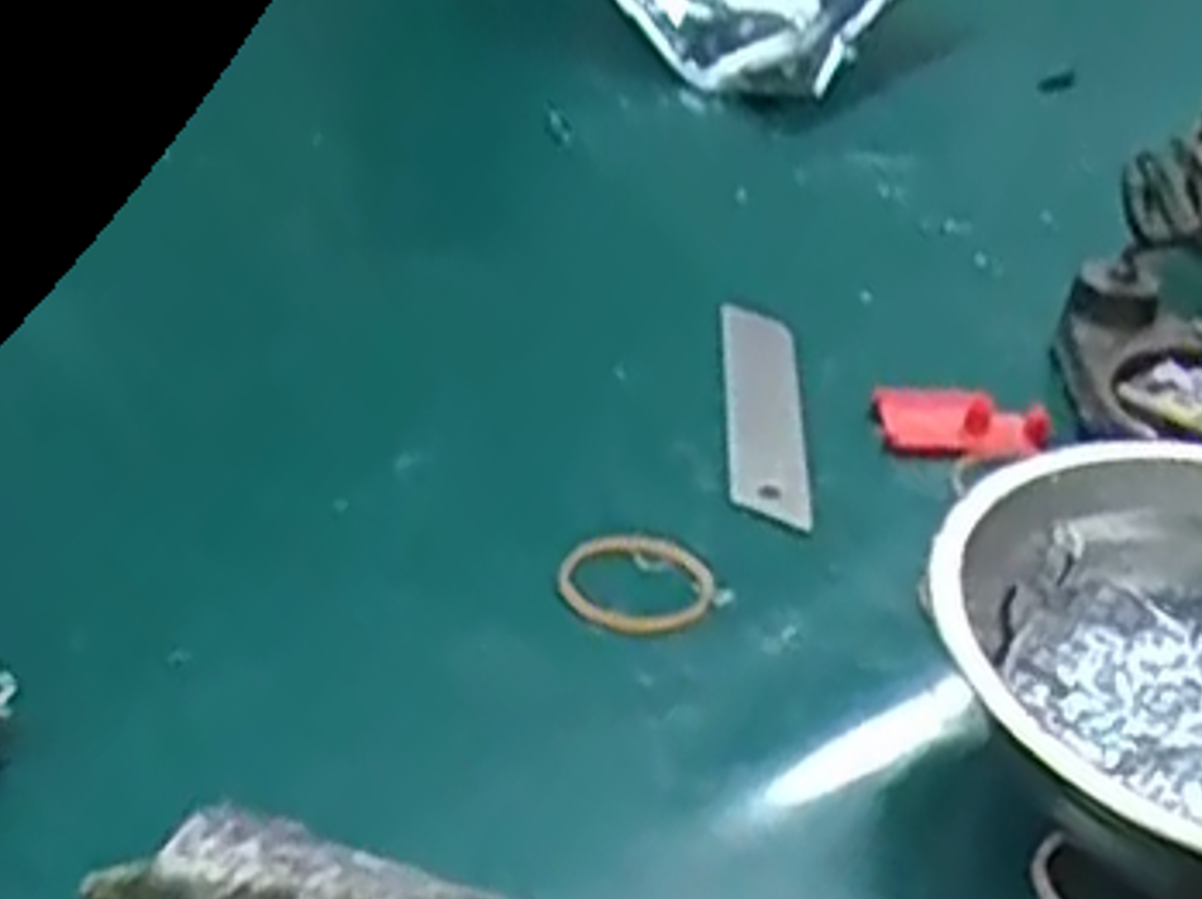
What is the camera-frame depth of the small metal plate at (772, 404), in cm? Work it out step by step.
Opposite edges: (762, 313), (773, 522)
Real size parallel to the image plane: about 5.2 cm
Apparent size = sqrt((773 - 762)^2 + (522 - 313)^2) = 209 px
Focal length: about 1940 px
Distance from the camera = focal length * real size / apparent size = 1940 * 5.2 / 209 = 48.3 cm
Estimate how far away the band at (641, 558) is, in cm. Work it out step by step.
Opposite edges: (554, 585), (717, 585)
Real size parallel to the image plane: about 3.4 cm
Apparent size = 717 - 554 = 163 px
Distance from the camera = focal length * real size / apparent size = 1940 * 3.4 / 163 = 40.5 cm
